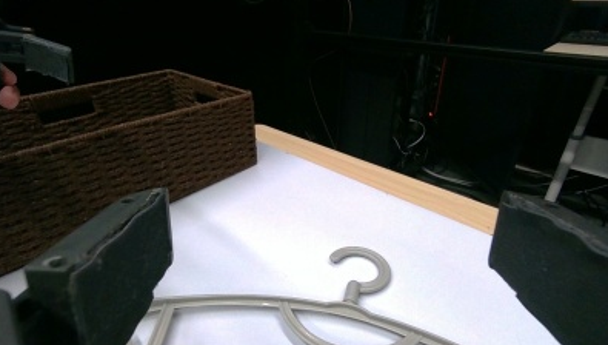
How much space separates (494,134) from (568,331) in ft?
4.95

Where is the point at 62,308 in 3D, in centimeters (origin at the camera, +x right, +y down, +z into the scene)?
(-4.1, 2.3, 5.5)

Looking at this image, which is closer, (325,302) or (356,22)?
(325,302)

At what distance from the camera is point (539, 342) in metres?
0.28

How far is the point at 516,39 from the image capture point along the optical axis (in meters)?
1.26

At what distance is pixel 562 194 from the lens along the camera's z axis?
1.67 m

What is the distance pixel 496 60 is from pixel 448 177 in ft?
3.41

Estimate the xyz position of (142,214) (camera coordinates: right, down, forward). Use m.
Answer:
(-0.036, 0.010, 0.074)

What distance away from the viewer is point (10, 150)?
1.656 ft

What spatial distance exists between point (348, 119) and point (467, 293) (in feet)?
4.47

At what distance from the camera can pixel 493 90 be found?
1314mm

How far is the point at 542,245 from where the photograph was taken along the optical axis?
0.08m

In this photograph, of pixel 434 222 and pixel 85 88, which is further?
pixel 85 88

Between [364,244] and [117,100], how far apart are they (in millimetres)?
509

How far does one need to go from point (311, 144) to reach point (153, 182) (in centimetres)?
33.6

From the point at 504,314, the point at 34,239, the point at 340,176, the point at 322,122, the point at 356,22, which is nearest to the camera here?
the point at 504,314

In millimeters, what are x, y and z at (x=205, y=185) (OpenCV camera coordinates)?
(-147, 19, 494)

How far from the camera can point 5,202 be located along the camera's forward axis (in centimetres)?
32.4

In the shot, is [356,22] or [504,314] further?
[356,22]

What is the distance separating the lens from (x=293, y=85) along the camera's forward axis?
57.59 inches

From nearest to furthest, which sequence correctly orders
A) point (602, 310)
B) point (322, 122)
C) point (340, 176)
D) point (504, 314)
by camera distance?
point (602, 310) < point (504, 314) < point (340, 176) < point (322, 122)

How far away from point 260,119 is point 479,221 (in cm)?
108.2

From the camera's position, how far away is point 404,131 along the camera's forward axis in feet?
5.75
